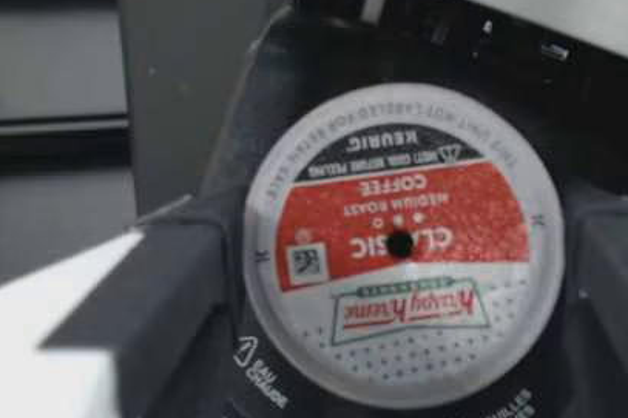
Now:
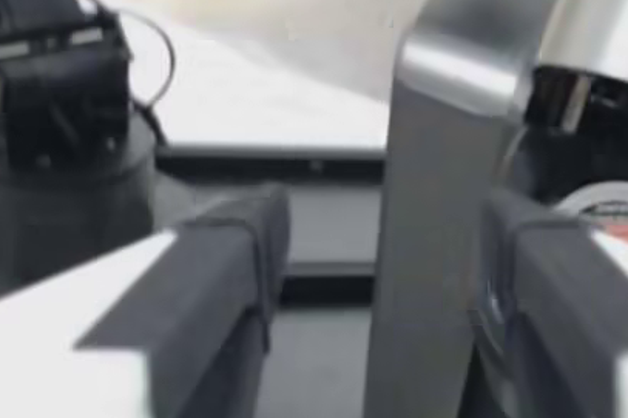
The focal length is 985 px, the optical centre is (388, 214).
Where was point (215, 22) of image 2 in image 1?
out of view
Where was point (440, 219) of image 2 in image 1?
[199, 117]
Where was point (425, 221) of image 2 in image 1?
[180, 117]
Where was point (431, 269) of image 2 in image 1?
[196, 179]
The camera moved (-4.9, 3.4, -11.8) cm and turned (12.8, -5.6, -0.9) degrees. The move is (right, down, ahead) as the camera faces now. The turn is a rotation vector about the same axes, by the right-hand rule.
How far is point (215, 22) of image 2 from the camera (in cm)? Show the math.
Same point in image 1: out of view, so can't triangulate
Depth ≈ 101.2 cm
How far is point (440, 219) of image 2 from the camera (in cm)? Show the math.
Same point in image 1: (199, 117)
Lens distortion: small
Without the rotation = (199, 117) rotated by (-12.8, 5.6, 0.9) degrees = (297, 336)
Parallax in x = 297 - 440 = -143 px
Pixels from centre = 297 - 388 = -91 px
Depth = (focal length · move right - pixels from centre · move ahead) / parallax = (985 · (-4.9) - (-91) · (-11.8)) / (-143) = (-4826.5 - 1073.8) / (-143) = -5900.3 / (-143) = 41.3 cm
